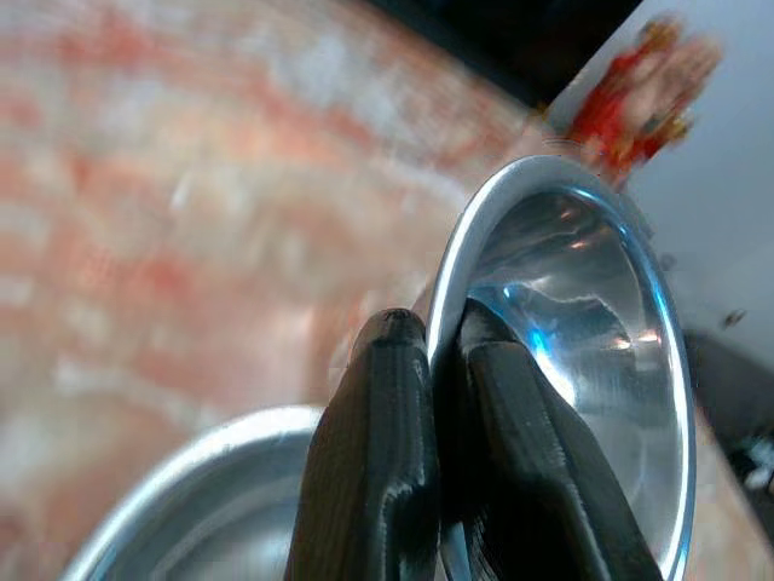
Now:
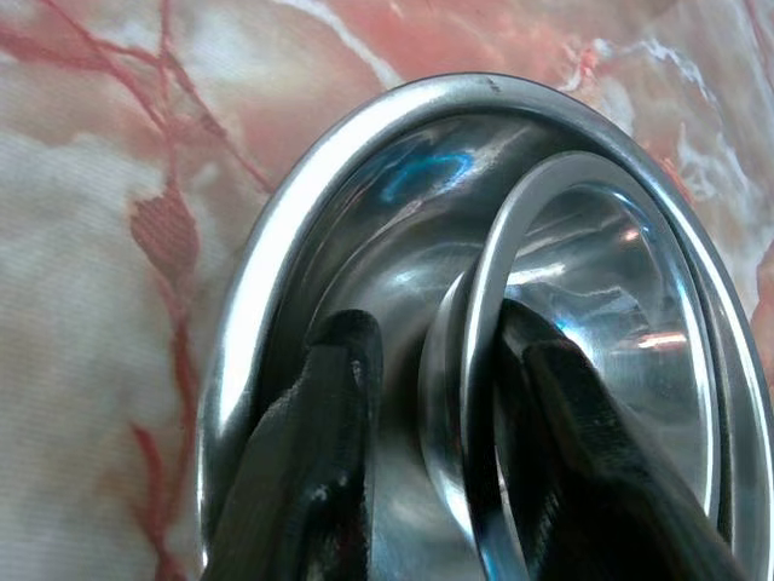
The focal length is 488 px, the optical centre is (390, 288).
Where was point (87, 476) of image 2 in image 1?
out of view
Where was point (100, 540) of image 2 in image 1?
out of view
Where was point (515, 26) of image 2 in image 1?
[289, 319]
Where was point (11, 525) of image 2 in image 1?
out of view
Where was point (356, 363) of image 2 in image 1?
on the gripper
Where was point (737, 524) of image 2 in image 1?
out of view
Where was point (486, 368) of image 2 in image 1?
on the gripper
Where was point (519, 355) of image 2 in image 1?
on the gripper
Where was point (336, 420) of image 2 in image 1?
on the gripper
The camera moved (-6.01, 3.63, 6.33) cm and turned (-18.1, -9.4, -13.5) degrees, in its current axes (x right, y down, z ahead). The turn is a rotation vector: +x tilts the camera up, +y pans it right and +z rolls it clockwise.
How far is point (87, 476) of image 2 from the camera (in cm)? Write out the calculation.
Same point in image 1: out of view, so can't triangulate
Depth ≈ 9.6 cm
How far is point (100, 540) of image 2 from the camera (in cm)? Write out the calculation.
Same point in image 1: out of view, so can't triangulate
Depth ≈ 9.5 cm
